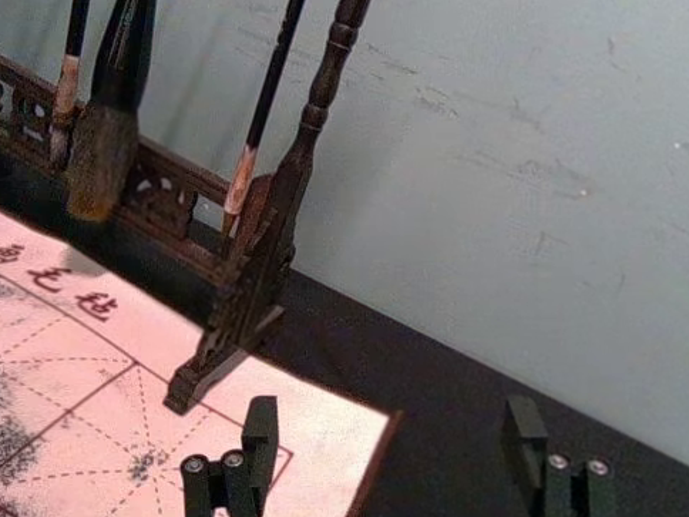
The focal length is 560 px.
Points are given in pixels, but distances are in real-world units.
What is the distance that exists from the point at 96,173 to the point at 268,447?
0.680 feet

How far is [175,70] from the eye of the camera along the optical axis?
0.431m

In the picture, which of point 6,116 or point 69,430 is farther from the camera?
point 6,116

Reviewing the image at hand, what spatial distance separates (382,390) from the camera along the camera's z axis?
0.358 metres

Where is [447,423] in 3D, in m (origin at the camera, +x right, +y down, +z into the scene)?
(0.064, 0.102, 0.348)

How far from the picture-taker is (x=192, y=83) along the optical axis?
0.430 metres

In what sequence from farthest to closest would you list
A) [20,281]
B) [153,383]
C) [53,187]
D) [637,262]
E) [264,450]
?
[53,187], [637,262], [20,281], [153,383], [264,450]

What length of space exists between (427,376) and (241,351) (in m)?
0.131

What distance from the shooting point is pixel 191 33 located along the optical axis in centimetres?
41.8

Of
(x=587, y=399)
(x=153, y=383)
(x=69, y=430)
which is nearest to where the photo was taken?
(x=69, y=430)

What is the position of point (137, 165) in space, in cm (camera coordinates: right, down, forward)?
(-11.7, -5.3, 31.9)

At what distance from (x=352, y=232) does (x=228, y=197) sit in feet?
0.501

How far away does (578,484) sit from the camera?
0.135 meters

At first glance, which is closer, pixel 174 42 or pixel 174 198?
pixel 174 198

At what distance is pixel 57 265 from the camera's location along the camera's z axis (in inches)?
14.07

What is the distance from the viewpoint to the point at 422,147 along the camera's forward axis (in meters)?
0.386

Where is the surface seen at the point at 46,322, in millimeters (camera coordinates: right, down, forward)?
(-164, 35, 314)

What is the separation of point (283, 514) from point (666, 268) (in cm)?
28.0

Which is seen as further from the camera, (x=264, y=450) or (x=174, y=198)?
(x=174, y=198)

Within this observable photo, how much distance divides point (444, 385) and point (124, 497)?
0.689ft

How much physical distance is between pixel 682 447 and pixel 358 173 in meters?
0.303

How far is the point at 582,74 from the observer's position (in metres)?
0.339

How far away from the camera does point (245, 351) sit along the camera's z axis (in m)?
0.338
